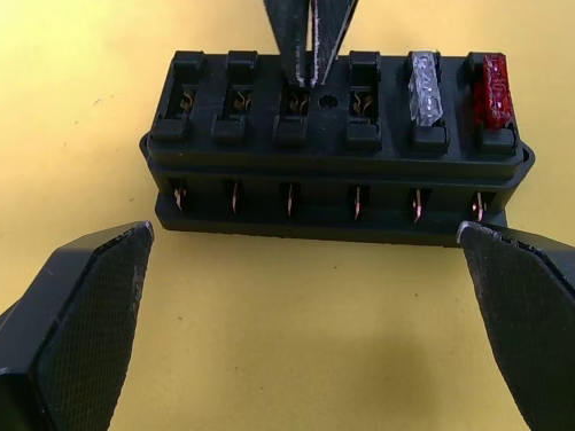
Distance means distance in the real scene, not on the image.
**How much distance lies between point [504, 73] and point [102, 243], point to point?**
Around 9.6cm

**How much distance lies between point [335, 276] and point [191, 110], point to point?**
Around 5.8cm

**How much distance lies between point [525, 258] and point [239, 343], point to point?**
Around 6.8cm

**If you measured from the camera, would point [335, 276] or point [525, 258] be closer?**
Point [525, 258]

